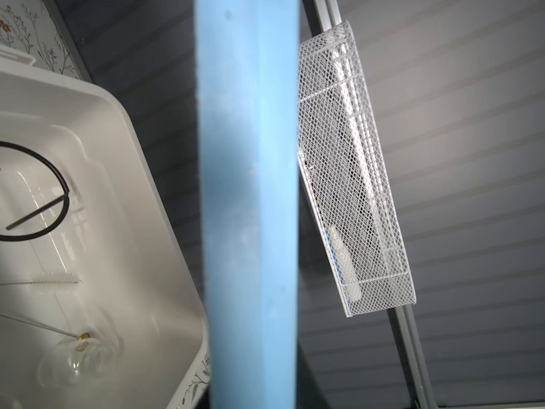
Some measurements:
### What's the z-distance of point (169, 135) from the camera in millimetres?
About 478 mm.

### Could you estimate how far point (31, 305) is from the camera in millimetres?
About 272 mm.

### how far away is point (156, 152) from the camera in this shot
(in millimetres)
About 493 mm.

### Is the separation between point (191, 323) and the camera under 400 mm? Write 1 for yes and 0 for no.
1

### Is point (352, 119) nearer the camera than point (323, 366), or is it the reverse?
Point (352, 119).

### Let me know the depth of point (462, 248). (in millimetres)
About 447 mm.

